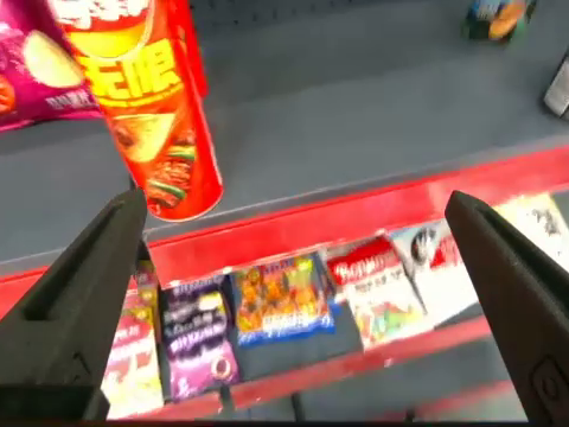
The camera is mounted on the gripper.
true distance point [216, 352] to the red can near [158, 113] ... 49.4 cm
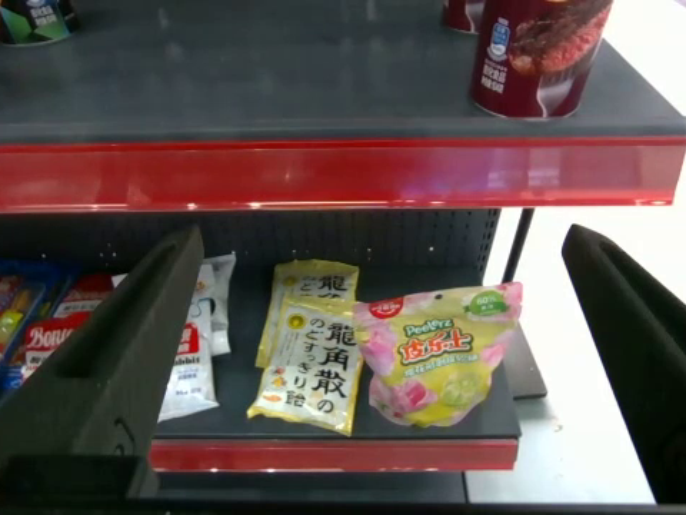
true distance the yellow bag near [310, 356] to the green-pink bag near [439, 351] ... 19.1 cm
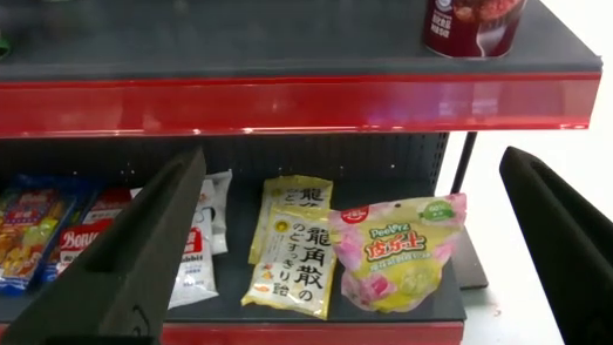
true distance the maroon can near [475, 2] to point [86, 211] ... 73.6 cm
